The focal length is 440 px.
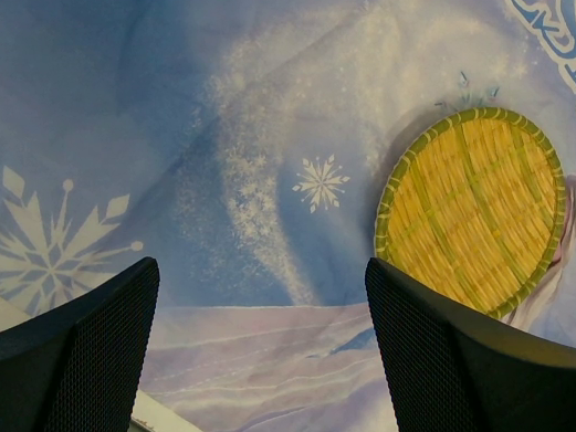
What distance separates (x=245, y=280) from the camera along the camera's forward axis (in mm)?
305

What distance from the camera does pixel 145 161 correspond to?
26.7 centimetres

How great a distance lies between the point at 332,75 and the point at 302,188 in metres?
0.080

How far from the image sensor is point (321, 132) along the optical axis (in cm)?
30.2

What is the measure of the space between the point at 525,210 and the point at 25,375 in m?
0.382

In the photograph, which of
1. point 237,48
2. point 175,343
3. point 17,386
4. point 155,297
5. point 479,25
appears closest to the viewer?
point 17,386

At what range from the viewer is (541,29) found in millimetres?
349

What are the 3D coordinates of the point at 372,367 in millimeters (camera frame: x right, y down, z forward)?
(68, 123, 355)

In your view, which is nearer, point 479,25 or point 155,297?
point 155,297

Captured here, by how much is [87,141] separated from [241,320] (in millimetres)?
158

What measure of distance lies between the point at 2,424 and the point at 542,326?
17.67 inches

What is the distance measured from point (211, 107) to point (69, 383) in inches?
8.60

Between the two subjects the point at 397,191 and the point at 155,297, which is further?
the point at 397,191

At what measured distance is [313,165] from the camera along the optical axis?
0.305 meters

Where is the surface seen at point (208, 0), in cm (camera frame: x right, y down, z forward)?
(-4.9, -13.2, 26.2)

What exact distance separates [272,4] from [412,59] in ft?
0.361

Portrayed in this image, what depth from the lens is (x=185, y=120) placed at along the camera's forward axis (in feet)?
0.889

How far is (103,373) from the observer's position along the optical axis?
0.323 feet

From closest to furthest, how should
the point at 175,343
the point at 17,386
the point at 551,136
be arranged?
the point at 17,386
the point at 175,343
the point at 551,136

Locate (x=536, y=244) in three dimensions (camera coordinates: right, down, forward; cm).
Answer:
(21.0, 2.4, 37.2)

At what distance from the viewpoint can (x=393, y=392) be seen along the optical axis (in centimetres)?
12.6

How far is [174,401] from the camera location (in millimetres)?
307

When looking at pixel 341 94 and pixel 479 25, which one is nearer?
pixel 341 94
